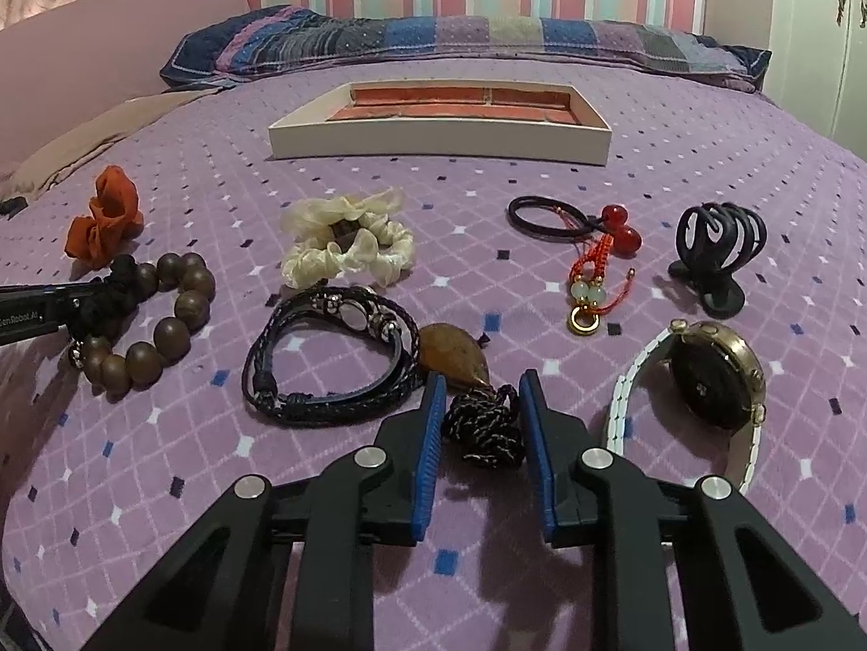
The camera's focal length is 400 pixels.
Suppose the image were accidentally flipped top-to-bottom. On which side of centre would the white-strapped watch then be, right or left? -> Right
Which side, left or right, should the arm veer to deliberately nudge the white-strapped watch? -> Right
